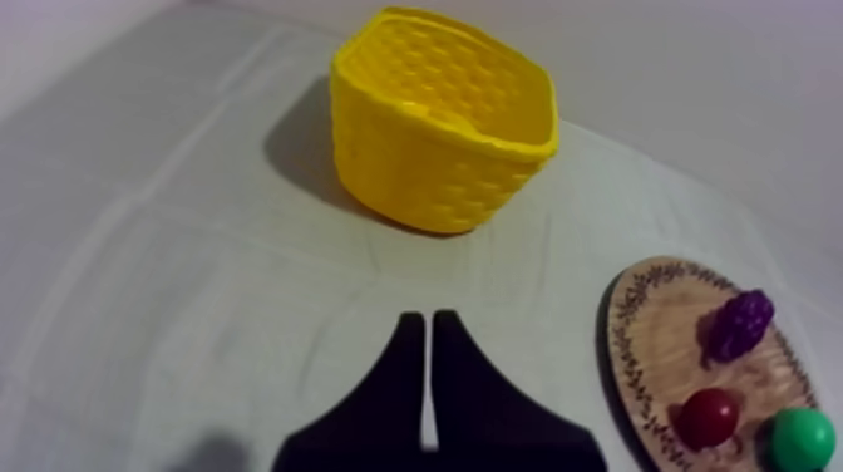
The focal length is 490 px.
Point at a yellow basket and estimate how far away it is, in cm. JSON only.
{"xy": [443, 102], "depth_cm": 55.5}
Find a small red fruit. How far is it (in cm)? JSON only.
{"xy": [706, 422], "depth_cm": 31.0}
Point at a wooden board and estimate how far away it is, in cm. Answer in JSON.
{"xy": [669, 294], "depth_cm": 45.5}
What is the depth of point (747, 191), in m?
0.717
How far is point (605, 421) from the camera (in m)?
0.329
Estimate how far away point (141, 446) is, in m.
0.219
